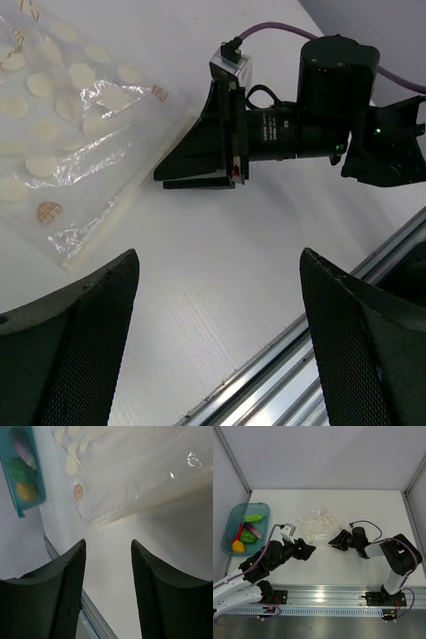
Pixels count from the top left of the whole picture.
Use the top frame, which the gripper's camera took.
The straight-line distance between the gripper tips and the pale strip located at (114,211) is 26.7 cm.
